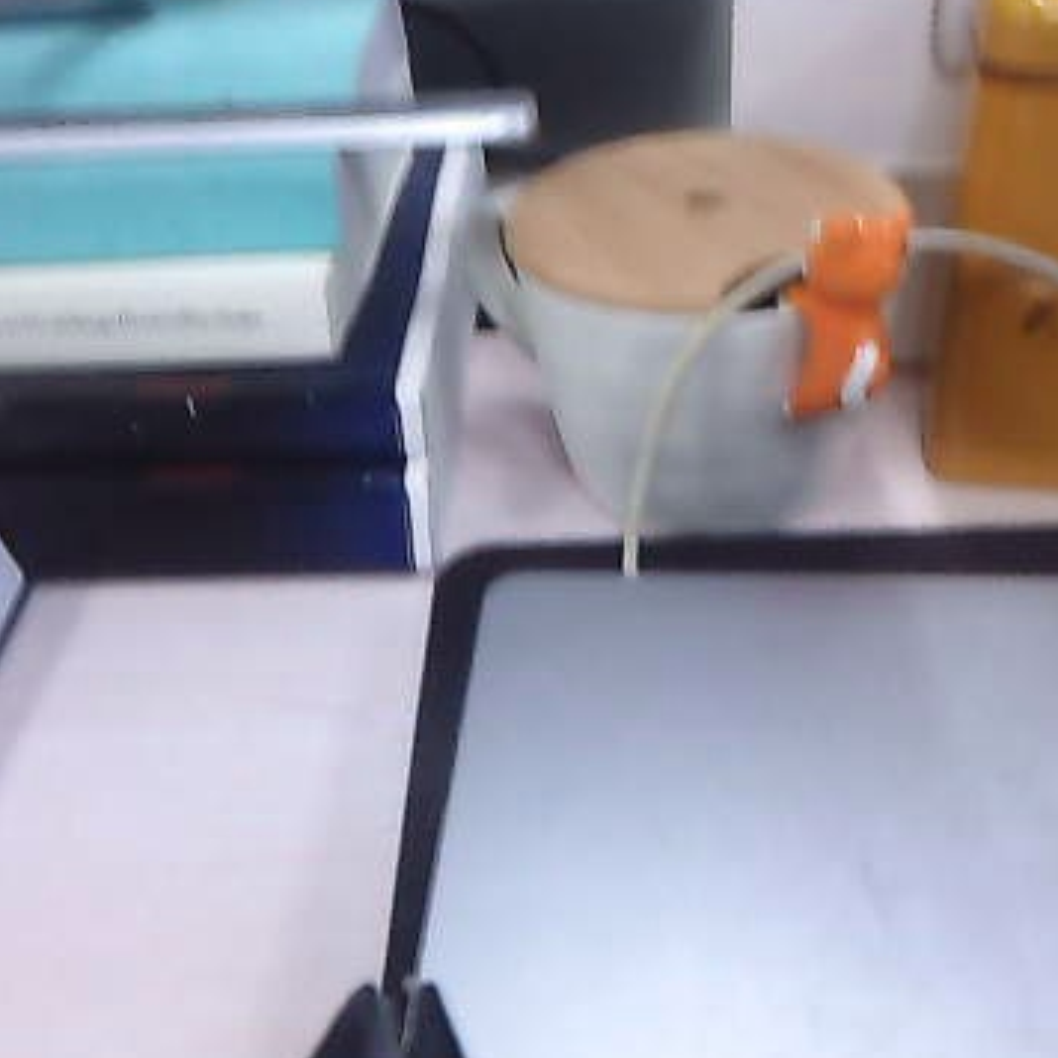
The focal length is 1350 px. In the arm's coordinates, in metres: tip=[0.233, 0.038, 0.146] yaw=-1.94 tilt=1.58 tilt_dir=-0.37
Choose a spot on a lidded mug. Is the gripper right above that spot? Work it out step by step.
Lidded mug: pixel (699, 349)
Where the gripper would land: below the picture
Gap right in the picture ≈ 0.038 m
Gap up in the picture ≈ 0.218 m
Picture right, in the arm's axes = (cos(yaw), sin(yaw)) = (cos(-1.94), sin(-1.94)) = (-0.361, -0.933)
Picture up, in the arm's axes = (-sin(yaw), cos(yaw)) = (0.933, -0.361)
Move = gap right × picture right + gap up × picture up = 0.038 × (-0.361, -0.933) + 0.218 × (0.933, -0.361) = (0.190, -0.114) m
Goal = tip + move = (0.233, 0.038) + (0.190, -0.114) = (0.423, -0.076) m
Length of the move = √(0.190² + (-0.114)²) = 0.222 m
Lined up (within 0.02 m)? 0.222 ≥ 0.02, so no
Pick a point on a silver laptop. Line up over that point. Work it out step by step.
Silver laptop: pixel (937, 869)
Where the gripper would land: below the picture
Gap right in the picture ≈ 0.070 m
Gap up in the picture ≈ 0.103 m
Picture right, in the arm's axes = (cos(yaw), sin(yaw)) = (cos(-1.94), sin(-1.94)) = (-0.361, -0.933)
Picture up, in the arm's axes = (-sin(yaw), cos(yaw)) = (0.933, -0.361)
Move = gap right × picture right + gap up × picture up = 0.070 × (-0.361, -0.933) + 0.103 × (0.933, -0.361) = (0.071, -0.102) m
Goal = tip + move = (0.233, 0.038) + (0.071, -0.102) = (0.304, -0.064) m
Length of the move = √(0.071² + (-0.102)²) = 0.124 m
Lined up already (within 0.02 m)? 0.124 ≥ 0.02, so no
